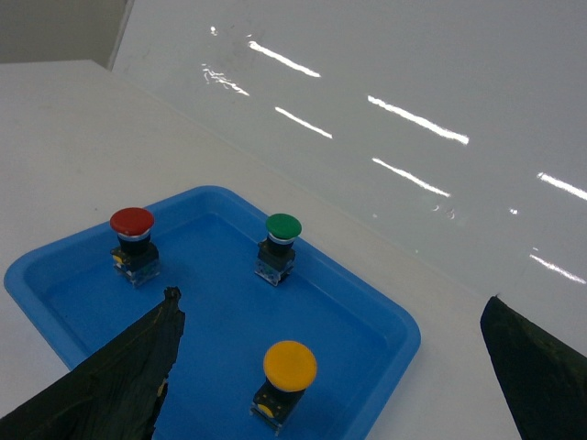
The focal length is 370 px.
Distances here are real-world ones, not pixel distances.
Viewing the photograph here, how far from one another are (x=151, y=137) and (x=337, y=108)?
0.32m

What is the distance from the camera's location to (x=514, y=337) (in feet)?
0.28

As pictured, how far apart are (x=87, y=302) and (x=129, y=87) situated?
0.58m

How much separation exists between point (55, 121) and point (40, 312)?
432 millimetres

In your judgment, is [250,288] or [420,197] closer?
[250,288]

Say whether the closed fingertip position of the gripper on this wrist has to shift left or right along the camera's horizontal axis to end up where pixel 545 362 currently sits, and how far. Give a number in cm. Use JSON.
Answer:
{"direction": "right", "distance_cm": 4.4}

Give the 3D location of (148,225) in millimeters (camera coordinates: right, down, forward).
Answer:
(-140, -2, 338)

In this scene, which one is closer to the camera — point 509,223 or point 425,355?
point 425,355

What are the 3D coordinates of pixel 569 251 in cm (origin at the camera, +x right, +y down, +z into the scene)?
(33.3, 3.1, 44.7)

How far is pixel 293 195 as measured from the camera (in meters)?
0.58

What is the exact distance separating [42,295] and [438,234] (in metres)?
0.47

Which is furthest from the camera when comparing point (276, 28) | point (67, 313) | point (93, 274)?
point (276, 28)

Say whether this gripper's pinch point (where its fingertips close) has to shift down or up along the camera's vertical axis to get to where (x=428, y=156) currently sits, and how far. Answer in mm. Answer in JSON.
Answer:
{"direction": "up", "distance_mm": 122}

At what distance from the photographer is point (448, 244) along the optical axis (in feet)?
1.68

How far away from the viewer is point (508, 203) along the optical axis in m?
0.47

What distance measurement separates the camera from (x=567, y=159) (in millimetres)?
439

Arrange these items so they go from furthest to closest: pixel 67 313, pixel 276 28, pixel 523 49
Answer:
1. pixel 276 28
2. pixel 523 49
3. pixel 67 313

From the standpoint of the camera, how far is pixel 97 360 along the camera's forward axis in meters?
0.07

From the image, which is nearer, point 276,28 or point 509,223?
point 509,223

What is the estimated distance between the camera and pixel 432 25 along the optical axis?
489mm

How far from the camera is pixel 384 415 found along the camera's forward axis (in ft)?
1.07

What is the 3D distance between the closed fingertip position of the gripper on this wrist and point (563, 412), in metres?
0.06

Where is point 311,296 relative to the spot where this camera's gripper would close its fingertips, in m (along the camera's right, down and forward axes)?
(0.005, 0.056, 0.313)

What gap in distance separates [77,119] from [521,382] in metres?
0.72

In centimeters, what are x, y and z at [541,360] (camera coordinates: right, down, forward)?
(5.2, 2.9, 7.8)

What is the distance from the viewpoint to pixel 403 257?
524 mm

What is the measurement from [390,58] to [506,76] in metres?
0.15
